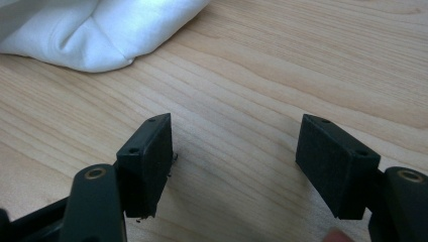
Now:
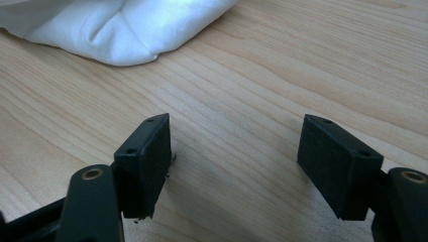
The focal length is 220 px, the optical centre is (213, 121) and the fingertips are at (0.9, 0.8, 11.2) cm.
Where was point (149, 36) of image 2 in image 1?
[123, 41]
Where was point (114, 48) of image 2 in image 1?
[87, 54]
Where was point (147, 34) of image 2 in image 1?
[121, 39]
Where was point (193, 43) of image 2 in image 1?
[168, 45]
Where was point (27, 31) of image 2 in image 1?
out of view
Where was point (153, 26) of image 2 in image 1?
[126, 30]
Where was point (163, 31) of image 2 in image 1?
[136, 35]
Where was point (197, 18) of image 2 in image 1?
[170, 20]
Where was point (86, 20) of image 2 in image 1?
[55, 28]
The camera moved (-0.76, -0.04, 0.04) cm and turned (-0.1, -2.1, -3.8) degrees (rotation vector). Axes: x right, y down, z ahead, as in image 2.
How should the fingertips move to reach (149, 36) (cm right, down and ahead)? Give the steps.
In image 1: (123, 41)
Lens distortion: small, but the parallax is too slight for a reliable depth
Depth ≈ 13.5 cm
Right of the camera = (x - centre x) × depth / focal length = (149 - 213) × 13.5 / 220 = -3.9 cm
Down from the camera = (y - centre y) × depth / focal length = (36 - 121) × 13.5 / 220 = -5.2 cm
From the fingertips = (right, down, depth) - fingertips = (-3.9, -5.2, 13.5) - (0.9, 0.8, 11.2) = (-4.8, -6.0, 2.3) cm
Would the fingertips close on that exact spot? no
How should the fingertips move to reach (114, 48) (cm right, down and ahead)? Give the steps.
In image 1: (87, 54)
Lens distortion: small
With the camera's turn undone = (87, 54) rotated by (0.1, 2.1, 3.8) degrees = (102, 47)
Shift in x = 102 - 114 = -12 px
Pixels from centre = 102 - 213 = -111 px
Depth = (focal length × move right - pixels from centre × move ahead) / shift = (220 × (-0.76) - (-111) × 0.04) / (-12) = (-167.2 - (-4.44)) / (-12) = -162.76 / (-12) = 13.6 cm
Right of the camera = (x - centre x) × depth / focal length = (114 - 213) × 13.6 / 220 = -6.1 cm
Down from the camera = (y - centre y) × depth / focal length = (48 - 121) × 13.6 / 220 = -4.5 cm
From the fingertips = (right, down, depth) - fingertips = (-6.1, -4.5, 13.6) - (0.9, 0.8, 11.2) = (-7.0, -5.3, 2.4) cm
Would the fingertips close on that exact spot? no
